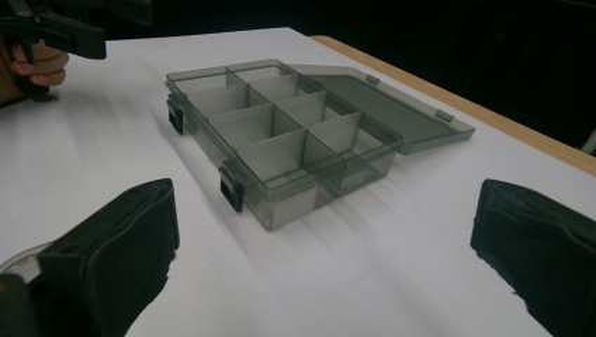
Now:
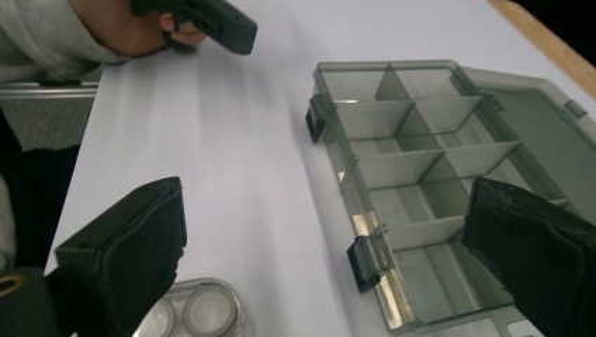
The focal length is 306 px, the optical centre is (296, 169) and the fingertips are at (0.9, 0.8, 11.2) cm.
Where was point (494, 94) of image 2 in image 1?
[317, 79]
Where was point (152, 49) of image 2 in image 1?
[6, 101]
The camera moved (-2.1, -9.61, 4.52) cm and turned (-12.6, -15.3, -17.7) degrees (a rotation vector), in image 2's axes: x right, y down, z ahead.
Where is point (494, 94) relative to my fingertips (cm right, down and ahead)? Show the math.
In image 1: (317, 79)
Lens distortion: small
Corrected for the turn = (317, 79) rotated by (12.6, 15.3, 17.7) degrees = (452, 17)
Parallax in y = 17 - 94 = -77 px
Pixels from centre = 17 - 169 = -152 px
Depth = (focal length × move down - pixels from centre × move ahead) / parallax = (306 × (-9.61) - (-152) × 4.52) / (-77) = (-2940.66 - (-687.04)) / (-77) = -2253.62 / (-77) = 29.3 cm
Right of the camera = (x - centre x) × depth / focal length = (494 - 296) × 29.3 / 306 = 19.0 cm
Down from the camera = (y - centre y) × depth / focal length = (94 - 169) × 29.3 / 306 = -7.2 cm
Offset = (right, down, depth) - fingertips = (19.0, -7.2, 29.3) - (0.9, 0.8, 11.2) = (18.1, -8.0, 18.1) cm
If I closed now, would that point be between the fingertips? no
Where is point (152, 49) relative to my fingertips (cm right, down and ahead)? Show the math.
In image 1: (6, 101)
Lens distortion: small
Corrected for the turn = (6, 101) rotated by (12.6, 15.3, 17.7) degrees = (151, -23)
Parallax in y = -23 - 49 = -72 px
Pixels from centre = -23 - 169 = -192 px
Depth = (focal length × move down - pixels from centre × move ahead) / parallax = (306 × (-9.61) - (-192) × 4.52) / (-72) = (-2940.66 - (-867.84)) / (-72) = -2072.82 / (-72) = 28.8 cm
Right of the camera ≈ -13.7 cm
Down from the camera ≈ -11.4 cm
Offset = (right, down, depth) - fingertips = (-13.7, -11.4, 28.8) - (0.9, 0.8, 11.2) = (-14.6, -12.2, 17.6) cm
If I closed now, would that point be between the fingertips? no
